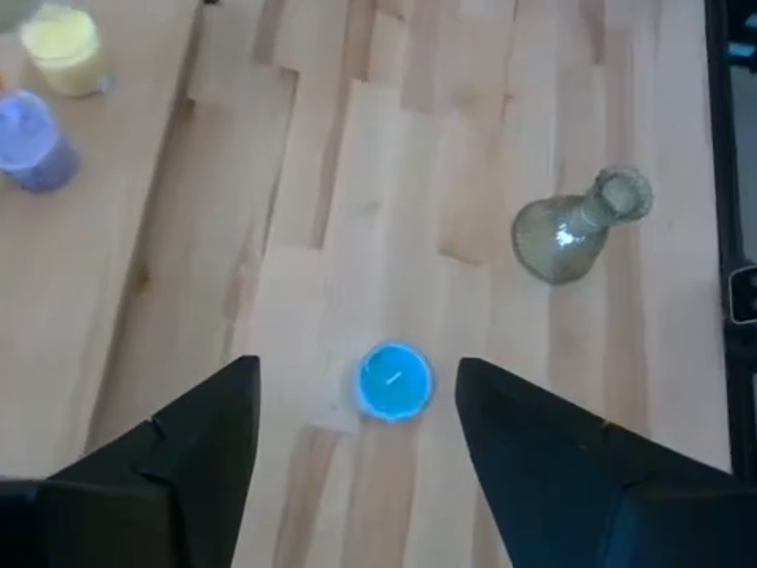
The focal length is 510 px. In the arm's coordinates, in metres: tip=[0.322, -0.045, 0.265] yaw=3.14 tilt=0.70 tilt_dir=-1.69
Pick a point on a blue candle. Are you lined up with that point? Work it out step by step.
Blue candle: pixel (396, 376)
Spot straight below the gripper: (296, 443)
Gap right in the picture: about 0.064 m
Gap up in the picture: about 0.040 m
Picture right, in the arm's axes = (cos(yaw), sin(yaw)) = (cos(3.14), sin(3.14)) = (-1.000, 0.002)
Picture up, in the arm's axes = (-sin(yaw), cos(yaw)) = (-0.002, -1.000)
Move = gap right * picture right + gap up * picture up = 0.064 * (-1.000, 0.002) + 0.040 * (-0.002, -1.000) = (-0.064, -0.040) m
Goal = tip + move = (0.322, -0.045) + (-0.064, -0.040) = (0.258, -0.085) m
Length of the move = sqrt((-0.064)^2 + (-0.040)^2) = 0.075 m
Lined up (within 0.02 m)? 0.075 >= 0.02, so no
